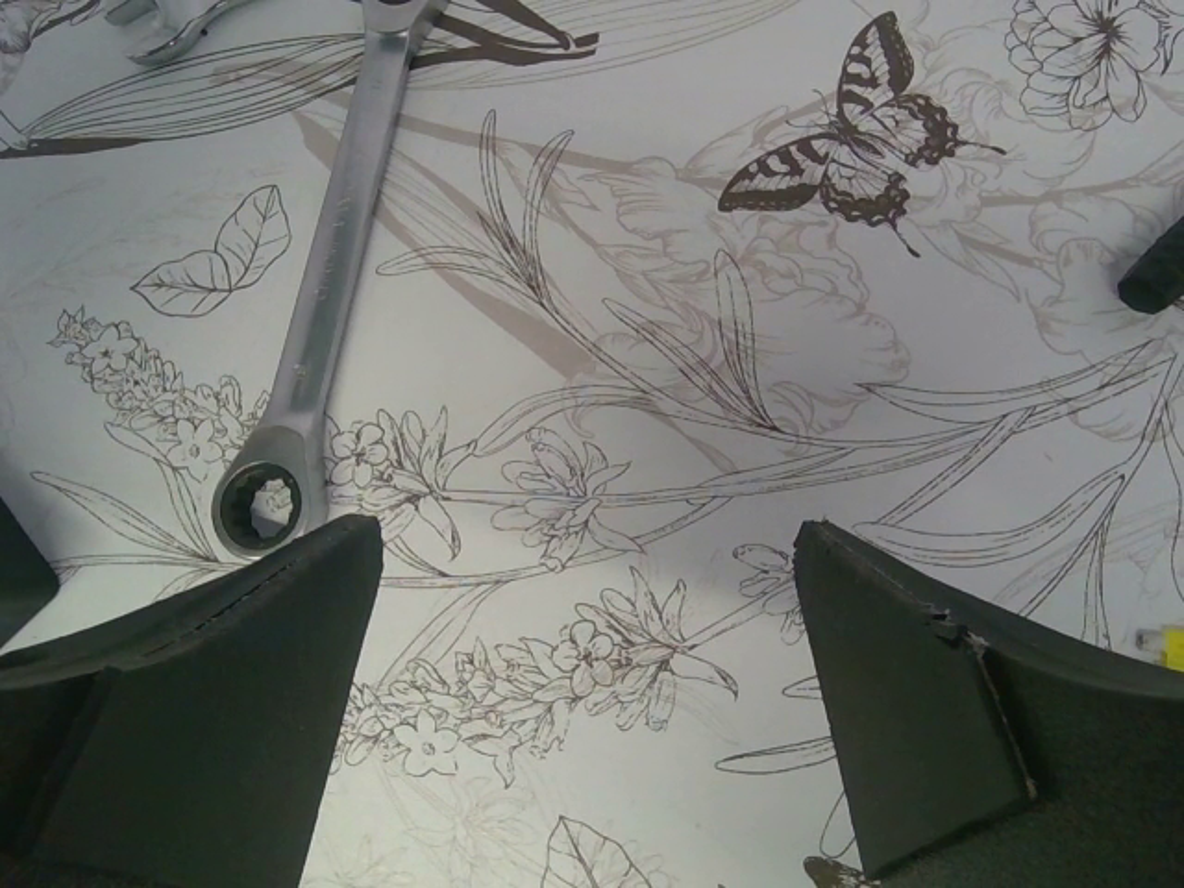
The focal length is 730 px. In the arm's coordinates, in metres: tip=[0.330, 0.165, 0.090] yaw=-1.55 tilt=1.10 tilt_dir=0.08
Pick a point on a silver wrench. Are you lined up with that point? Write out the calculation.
Silver wrench: pixel (282, 457)
Going straight down, the gripper lands at: (612, 562)
Gap right in the image ≈ -0.107 m
Gap up in the image ≈ 0.034 m
Image right, in the arm's axes = (cos(yaw), sin(yaw)) = (cos(-1.55), sin(-1.55)) = (0.021, -1.000)
Image up, in the arm's axes = (-sin(yaw), cos(yaw)) = (1.000, 0.021)
Move = gap right * image right + gap up * image up = -0.107 * (0.021, -1.000) + 0.034 * (1.000, 0.021) = (0.032, 0.108) m
Target = tip + move = (0.330, 0.165) + (0.032, 0.108) = (0.362, 0.273) m
Length of the move = sqrt(0.032^2 + 0.108^2) = 0.113 m
Lined up (within 0.02 m)? 0.113 >= 0.02, so no
